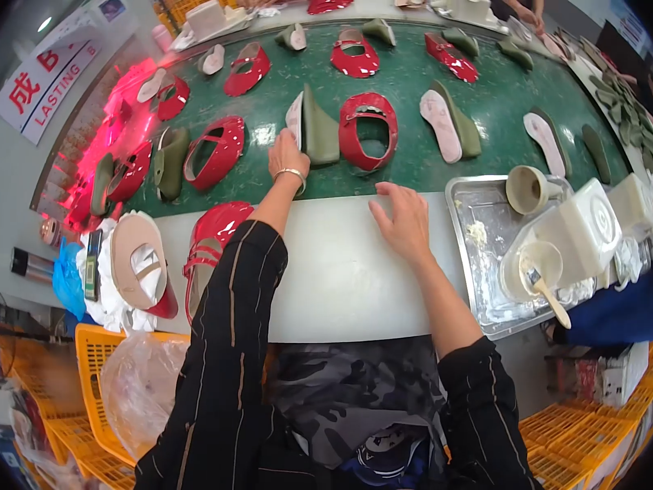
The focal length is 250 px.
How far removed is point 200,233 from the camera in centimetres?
43.2

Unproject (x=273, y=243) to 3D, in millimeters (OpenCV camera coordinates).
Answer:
(-69, -2, 321)

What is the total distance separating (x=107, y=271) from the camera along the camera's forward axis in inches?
15.04

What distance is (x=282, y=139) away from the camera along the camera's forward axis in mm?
430

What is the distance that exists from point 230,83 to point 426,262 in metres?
0.780

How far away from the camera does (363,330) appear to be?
15.27 inches

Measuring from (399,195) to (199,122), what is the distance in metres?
0.622

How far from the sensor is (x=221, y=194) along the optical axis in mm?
538

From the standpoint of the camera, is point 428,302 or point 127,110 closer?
point 428,302

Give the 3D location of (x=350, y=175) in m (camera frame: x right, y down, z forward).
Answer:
(0.050, -0.147, 0.516)

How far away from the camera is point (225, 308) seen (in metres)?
0.237

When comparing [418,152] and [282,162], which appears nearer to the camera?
[282,162]

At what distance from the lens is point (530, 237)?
1.120ft

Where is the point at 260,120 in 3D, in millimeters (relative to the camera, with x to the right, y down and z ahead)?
(-173, -328, 591)

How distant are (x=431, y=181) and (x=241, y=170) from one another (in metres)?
0.432

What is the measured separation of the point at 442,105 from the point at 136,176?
857 mm

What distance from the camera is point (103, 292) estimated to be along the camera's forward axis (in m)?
0.391

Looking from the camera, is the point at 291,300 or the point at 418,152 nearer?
the point at 291,300

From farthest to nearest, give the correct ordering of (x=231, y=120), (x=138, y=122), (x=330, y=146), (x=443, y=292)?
(x=138, y=122)
(x=231, y=120)
(x=330, y=146)
(x=443, y=292)

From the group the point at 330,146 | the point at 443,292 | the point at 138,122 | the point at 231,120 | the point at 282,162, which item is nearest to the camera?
the point at 443,292

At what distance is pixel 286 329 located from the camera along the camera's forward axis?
370 millimetres

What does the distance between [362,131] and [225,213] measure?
362 mm

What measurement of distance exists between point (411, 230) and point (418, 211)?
4.3cm
